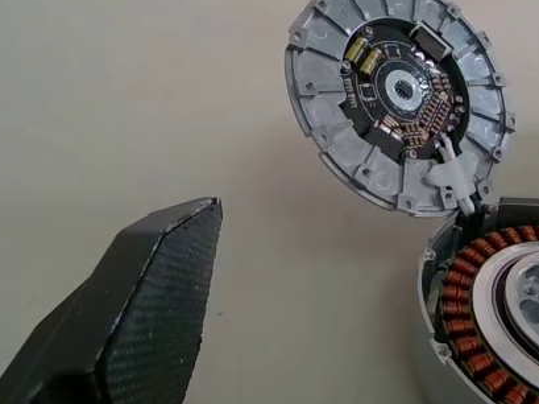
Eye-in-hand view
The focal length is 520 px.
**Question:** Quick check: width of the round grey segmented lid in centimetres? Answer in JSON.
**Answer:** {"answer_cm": 7.8}

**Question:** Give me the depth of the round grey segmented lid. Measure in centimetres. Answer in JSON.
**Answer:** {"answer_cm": 15.9}

